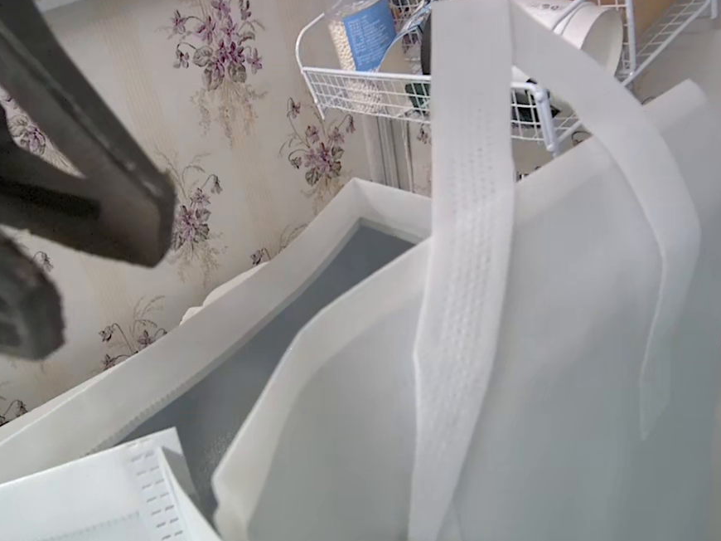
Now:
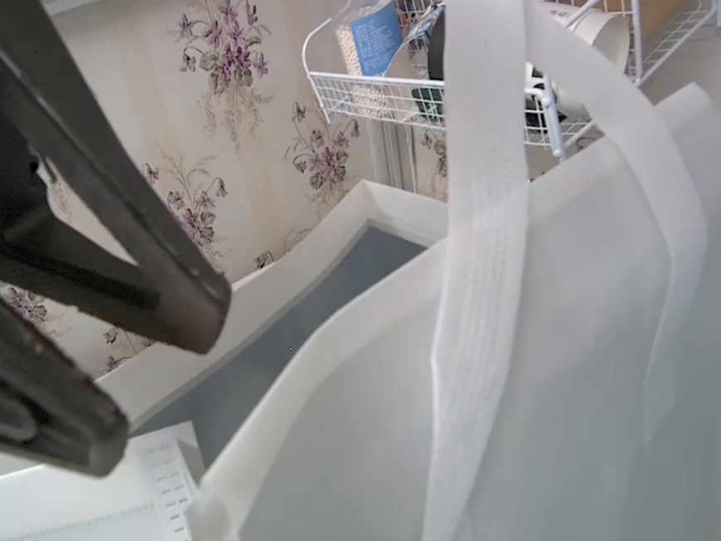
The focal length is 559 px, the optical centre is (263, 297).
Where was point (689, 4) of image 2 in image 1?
out of view
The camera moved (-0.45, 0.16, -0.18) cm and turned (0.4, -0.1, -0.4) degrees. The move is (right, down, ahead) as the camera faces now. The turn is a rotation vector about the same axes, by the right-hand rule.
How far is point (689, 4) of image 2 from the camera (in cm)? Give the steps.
Match in image 1: out of view, so can't triangulate
Estimated depth ≈ 41.9 cm
